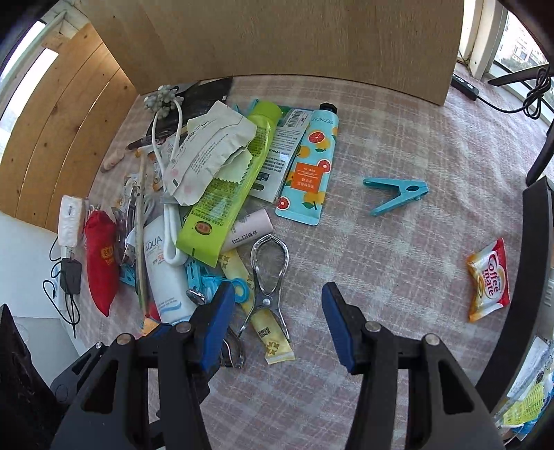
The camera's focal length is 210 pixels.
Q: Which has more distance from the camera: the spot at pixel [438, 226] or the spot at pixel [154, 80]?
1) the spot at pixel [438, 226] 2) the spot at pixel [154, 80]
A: 2
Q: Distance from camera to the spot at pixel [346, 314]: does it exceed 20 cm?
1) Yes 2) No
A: 2
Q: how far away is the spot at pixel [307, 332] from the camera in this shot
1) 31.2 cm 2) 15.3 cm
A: 2
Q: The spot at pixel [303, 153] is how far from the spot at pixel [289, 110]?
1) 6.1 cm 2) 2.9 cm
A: 1
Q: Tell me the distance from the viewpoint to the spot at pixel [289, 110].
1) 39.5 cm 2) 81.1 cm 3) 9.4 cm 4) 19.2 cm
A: 4
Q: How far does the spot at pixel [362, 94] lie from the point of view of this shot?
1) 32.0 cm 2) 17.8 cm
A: 2
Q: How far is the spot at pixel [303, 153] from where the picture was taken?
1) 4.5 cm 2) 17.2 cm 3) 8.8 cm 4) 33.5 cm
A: 2
